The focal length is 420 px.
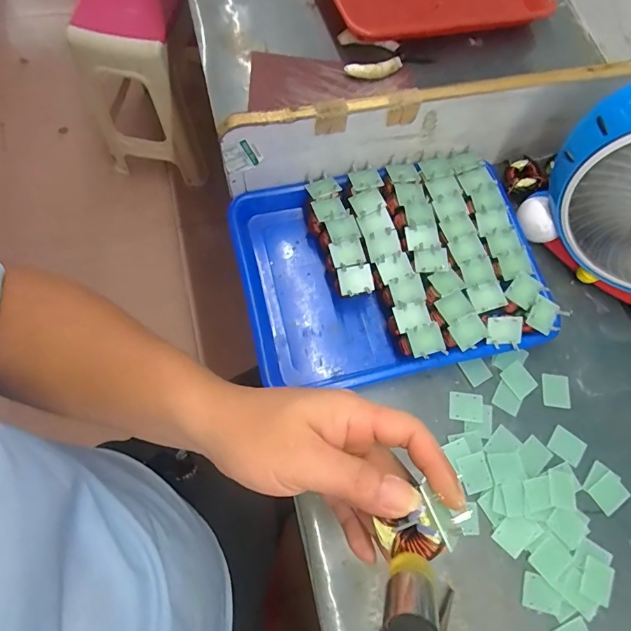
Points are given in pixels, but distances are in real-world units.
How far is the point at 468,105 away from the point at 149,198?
1216 mm

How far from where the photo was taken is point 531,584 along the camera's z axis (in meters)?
0.399

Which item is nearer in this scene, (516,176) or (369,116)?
(369,116)

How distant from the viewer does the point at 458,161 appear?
51.3 cm

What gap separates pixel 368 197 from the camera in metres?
0.482

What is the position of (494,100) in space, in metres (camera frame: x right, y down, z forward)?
(0.193, -0.231, 0.457)

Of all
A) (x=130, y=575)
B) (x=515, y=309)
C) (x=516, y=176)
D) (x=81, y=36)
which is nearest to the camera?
(x=130, y=575)

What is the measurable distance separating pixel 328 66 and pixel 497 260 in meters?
0.377

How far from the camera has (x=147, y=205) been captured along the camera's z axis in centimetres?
143.6

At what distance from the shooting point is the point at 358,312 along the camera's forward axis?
19.05 inches

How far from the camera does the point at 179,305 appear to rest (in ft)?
5.288

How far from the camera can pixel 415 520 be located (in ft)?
0.770

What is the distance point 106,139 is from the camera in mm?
1340

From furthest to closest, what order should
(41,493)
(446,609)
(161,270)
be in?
(161,270), (446,609), (41,493)

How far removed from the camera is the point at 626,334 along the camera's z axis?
1.648 ft

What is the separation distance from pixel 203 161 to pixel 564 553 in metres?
1.296

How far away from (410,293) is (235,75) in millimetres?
497

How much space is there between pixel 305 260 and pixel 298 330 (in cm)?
8.6

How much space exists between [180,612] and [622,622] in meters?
0.401

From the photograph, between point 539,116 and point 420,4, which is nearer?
point 539,116

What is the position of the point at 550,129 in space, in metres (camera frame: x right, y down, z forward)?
(0.290, -0.229, 0.523)

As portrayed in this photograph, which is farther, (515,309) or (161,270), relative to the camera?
(161,270)

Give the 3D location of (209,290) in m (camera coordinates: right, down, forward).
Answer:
(-0.390, -0.093, 1.567)
